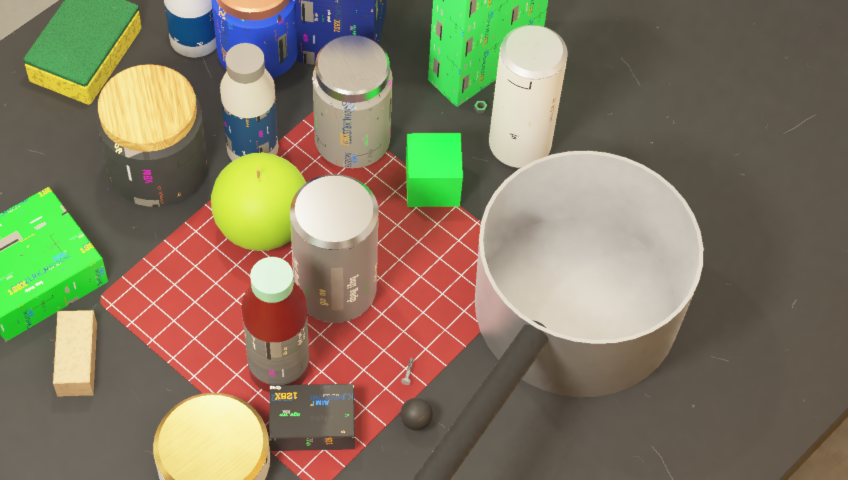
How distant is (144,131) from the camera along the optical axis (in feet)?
4.380

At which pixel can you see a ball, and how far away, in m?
[416, 414], 1.297 m

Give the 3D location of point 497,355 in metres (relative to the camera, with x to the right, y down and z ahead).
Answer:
(0.058, 0.091, 1.344)

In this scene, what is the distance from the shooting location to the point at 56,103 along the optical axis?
1.461 meters

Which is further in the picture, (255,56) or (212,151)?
(212,151)

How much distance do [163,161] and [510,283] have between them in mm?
293

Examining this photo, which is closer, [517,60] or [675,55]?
[517,60]

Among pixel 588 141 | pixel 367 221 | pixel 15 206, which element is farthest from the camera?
pixel 588 141

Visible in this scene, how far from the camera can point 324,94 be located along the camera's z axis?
1.362 meters

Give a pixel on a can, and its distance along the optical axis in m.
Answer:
[527,94], 1.349 m

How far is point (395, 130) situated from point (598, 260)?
210 millimetres

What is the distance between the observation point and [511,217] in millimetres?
1375

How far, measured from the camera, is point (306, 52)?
1478 millimetres

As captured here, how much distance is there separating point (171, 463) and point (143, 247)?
0.696ft

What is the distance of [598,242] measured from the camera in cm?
140.3

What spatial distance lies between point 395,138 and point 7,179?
0.325 metres

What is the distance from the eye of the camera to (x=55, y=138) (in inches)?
56.79

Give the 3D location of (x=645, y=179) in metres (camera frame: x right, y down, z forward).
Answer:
(0.173, -0.047, 1.341)

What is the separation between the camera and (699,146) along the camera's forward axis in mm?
1463
